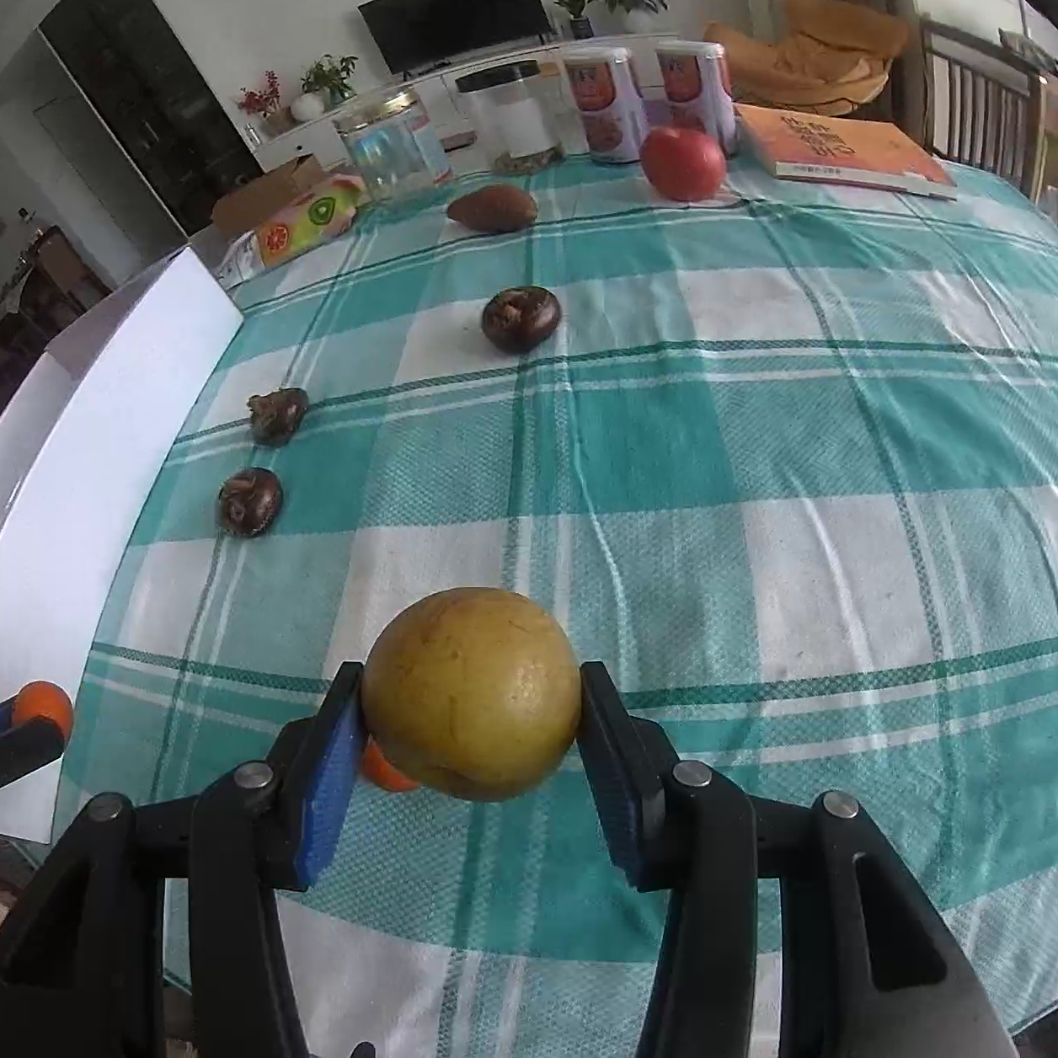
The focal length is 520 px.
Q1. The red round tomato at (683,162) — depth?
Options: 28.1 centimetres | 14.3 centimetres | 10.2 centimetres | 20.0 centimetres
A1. 28.1 centimetres

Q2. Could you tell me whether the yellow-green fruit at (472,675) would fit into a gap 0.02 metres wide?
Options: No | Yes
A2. No

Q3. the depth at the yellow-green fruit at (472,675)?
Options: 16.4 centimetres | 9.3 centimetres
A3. 9.3 centimetres

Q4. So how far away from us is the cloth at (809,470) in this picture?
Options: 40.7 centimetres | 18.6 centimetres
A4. 18.6 centimetres

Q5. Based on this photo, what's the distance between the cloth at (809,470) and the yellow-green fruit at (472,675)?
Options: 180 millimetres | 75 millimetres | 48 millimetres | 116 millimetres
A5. 180 millimetres

